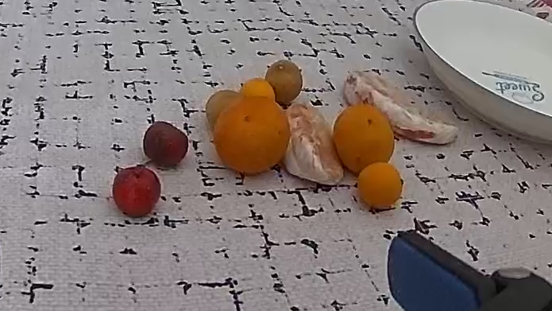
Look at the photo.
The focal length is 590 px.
<question>Compared with the spot now at the image centre, does the dark red fruit located at (133, 191) slip out of the picture earlier or later when the camera turns right?</question>
<answer>earlier</answer>
<question>Would the round white ceramic plate located at (535, 79) have to move leftward in the picture to reach its centre?</question>
<answer>yes</answer>
<question>After releasing the large orange located at (252, 130), which way in the camera image should the wrist move to get to the dark red fruit located at (133, 191), left or right?</question>
<answer>left</answer>
<question>Rotating the picture 90 degrees counterclockwise, which would sit farther right, the dark red fruit located at (133, 191) or the large orange located at (252, 130)?</question>
<answer>the dark red fruit</answer>
<question>If you subtract the horizontal image position of the small orange located at (363, 134) from that of the large orange located at (252, 130), measured from the left edge, is the result positive?</question>
<answer>no</answer>
